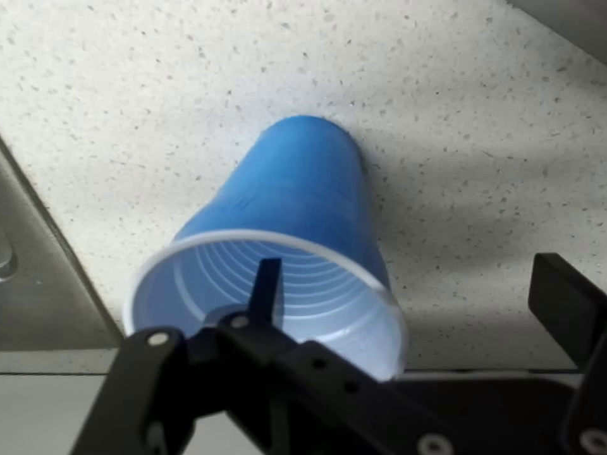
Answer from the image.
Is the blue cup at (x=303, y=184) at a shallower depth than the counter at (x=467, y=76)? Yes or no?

yes

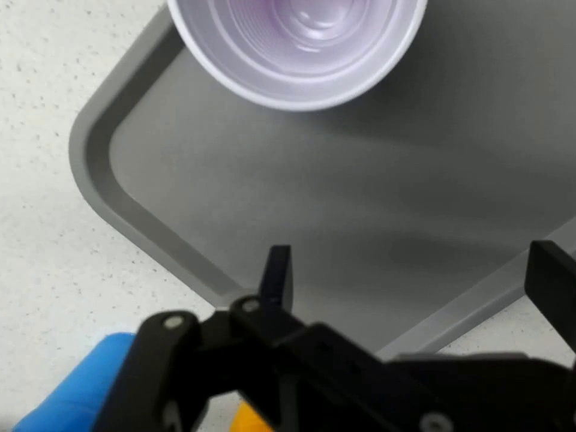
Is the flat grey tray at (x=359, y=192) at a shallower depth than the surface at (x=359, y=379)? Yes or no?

no

